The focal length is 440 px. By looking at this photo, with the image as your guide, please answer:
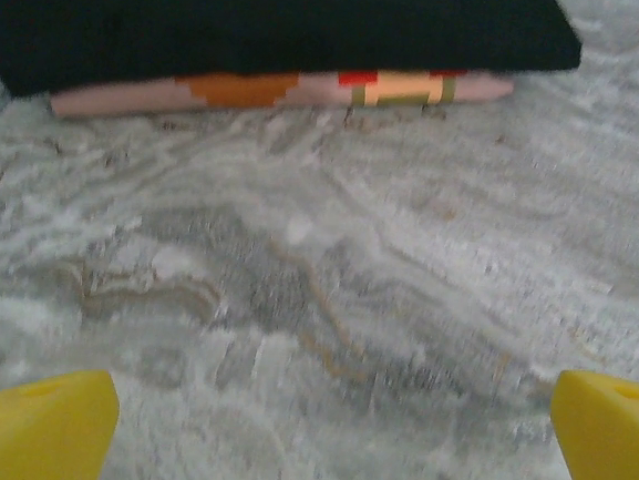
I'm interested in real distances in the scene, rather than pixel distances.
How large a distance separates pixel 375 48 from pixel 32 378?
20.6 centimetres

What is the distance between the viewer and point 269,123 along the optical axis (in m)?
0.23

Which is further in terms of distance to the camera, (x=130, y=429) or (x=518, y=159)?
(x=518, y=159)

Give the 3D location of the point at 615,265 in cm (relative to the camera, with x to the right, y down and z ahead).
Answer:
(12.2, 1.1, 17.6)

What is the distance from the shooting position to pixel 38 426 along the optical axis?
7.2cm

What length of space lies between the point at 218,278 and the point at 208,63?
4.48 inches

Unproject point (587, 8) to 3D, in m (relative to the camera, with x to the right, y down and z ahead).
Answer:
(0.196, -0.169, 0.308)

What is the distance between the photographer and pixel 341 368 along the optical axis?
153mm

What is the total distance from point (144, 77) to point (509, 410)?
8.69 inches

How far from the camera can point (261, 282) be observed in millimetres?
174

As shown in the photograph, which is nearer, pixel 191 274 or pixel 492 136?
pixel 191 274

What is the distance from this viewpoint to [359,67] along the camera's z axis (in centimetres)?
22.1

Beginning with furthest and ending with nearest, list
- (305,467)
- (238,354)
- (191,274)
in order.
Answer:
(191,274), (238,354), (305,467)

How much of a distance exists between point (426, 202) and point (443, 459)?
107mm

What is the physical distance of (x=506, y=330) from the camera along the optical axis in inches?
6.29

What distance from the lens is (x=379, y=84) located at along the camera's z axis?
0.23 meters

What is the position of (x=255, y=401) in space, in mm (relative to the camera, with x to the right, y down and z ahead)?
(-21, 54, 146)

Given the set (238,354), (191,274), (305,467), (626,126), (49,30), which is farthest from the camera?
(626,126)

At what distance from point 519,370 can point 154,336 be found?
0.13m

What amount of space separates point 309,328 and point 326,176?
3.09 inches

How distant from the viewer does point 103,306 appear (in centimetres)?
16.8

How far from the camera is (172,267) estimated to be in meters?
0.18
